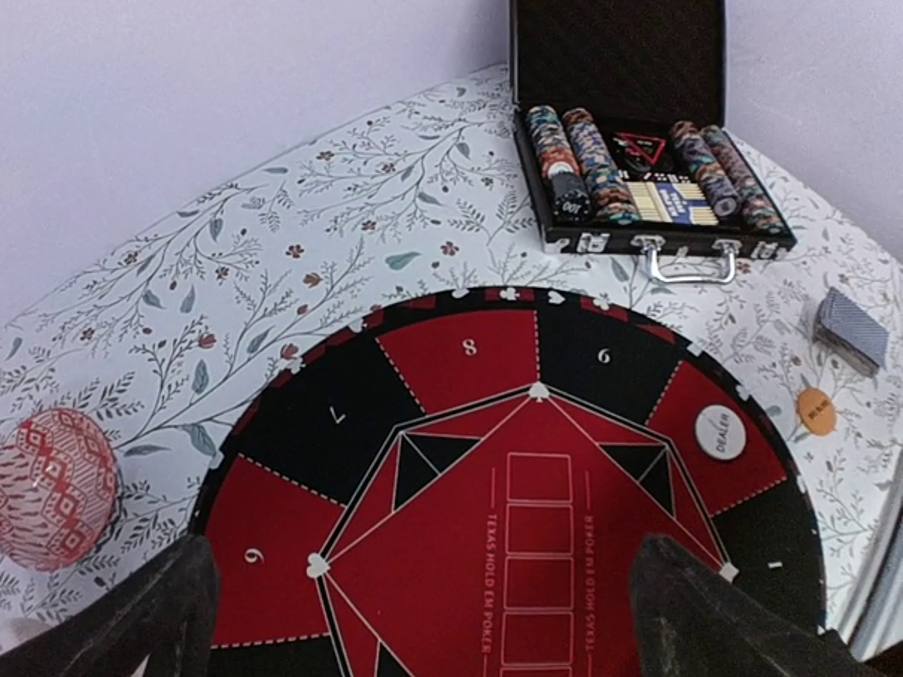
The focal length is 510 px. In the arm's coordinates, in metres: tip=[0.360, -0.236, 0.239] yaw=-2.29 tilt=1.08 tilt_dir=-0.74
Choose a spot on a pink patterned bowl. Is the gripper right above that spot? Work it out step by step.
Pink patterned bowl: pixel (49, 486)
Going straight down, the gripper lands at: (409, 616)
Error right in the image ≈ -0.275 m
Error up in the image ≈ 0.059 m
Image right, in the arm's axes = (cos(yaw), sin(yaw)) = (cos(-2.29), sin(-2.29)) = (-0.659, -0.752)
Image up, in the arm's axes = (-sin(yaw), cos(yaw)) = (0.752, -0.659)
Move = error right * image right + error up * image up = -0.275 * (-0.659, -0.752) + 0.059 * (0.752, -0.659) = (0.226, 0.168) m
Goal = tip + move = (0.360, -0.236) + (0.226, 0.168) = (0.586, -0.068) m
Distance to move = sqrt(0.226^2 + 0.168^2) = 0.282 m
Lined up (within 0.02 m)? 0.282 >= 0.02, so no
